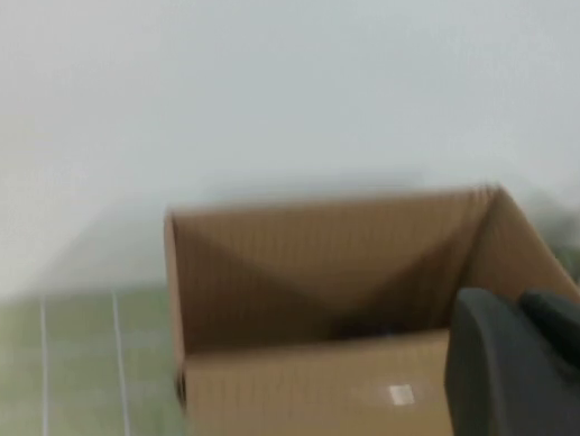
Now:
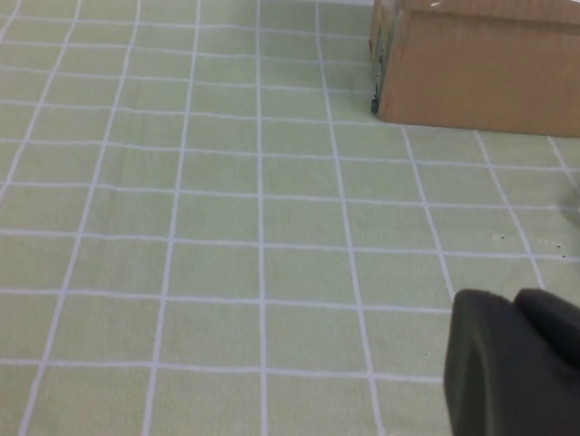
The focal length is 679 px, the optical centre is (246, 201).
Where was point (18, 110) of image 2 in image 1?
out of view
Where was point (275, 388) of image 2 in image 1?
out of view
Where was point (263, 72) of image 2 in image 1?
out of view
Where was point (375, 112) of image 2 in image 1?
out of view
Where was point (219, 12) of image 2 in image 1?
out of view
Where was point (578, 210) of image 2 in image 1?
out of view
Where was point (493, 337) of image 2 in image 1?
on the gripper
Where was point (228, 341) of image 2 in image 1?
out of view
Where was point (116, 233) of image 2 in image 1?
out of view
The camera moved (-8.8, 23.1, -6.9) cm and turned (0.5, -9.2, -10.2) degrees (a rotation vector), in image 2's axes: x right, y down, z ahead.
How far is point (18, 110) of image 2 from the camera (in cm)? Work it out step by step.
Match in image 1: out of view, so can't triangulate
Depth by eye ≈ 46.0 cm
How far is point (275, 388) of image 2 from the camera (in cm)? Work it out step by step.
Match in image 1: out of view, so can't triangulate
Depth by eye ≈ 30.7 cm
